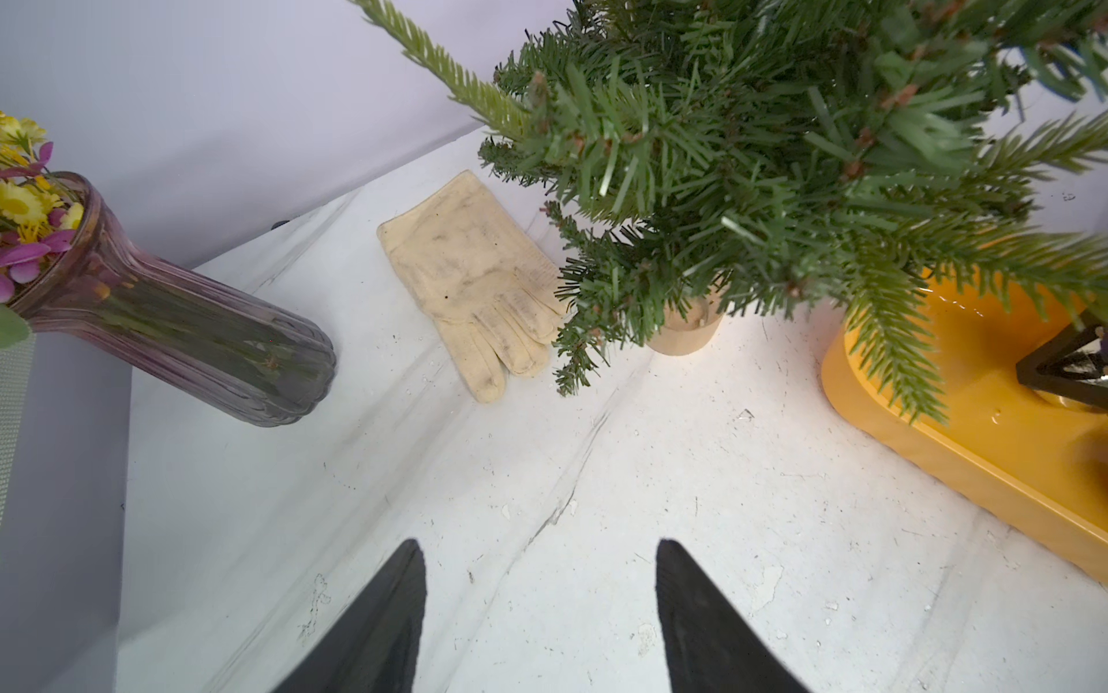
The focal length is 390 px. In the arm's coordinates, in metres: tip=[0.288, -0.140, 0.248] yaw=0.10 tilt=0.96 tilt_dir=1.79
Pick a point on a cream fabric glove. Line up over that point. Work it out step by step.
Cream fabric glove: at (479, 281)
Going straight down, the gripper lands at: (596, 557)
Gap right in the picture ~ -0.104 m
Gap up in the picture ~ 0.239 m
Picture right, in the arm's axes = (cos(yaw), sin(yaw)) = (cos(0.10), sin(0.10)) = (0.995, 0.100)
Picture up, in the arm's axes = (-sin(yaw), cos(yaw)) = (-0.100, 0.995)
Move = gap right * picture right + gap up * picture up = -0.104 * (0.995, 0.100) + 0.239 * (-0.100, 0.995) = (-0.127, 0.227) m
New position = tip + move = (0.288, -0.140) + (-0.127, 0.227) = (0.161, 0.087) m
Distance to move = sqrt((-0.127)**2 + 0.227**2) = 0.260 m
Lined up before the move (within 0.02 m)? 0.260 >= 0.02, so no
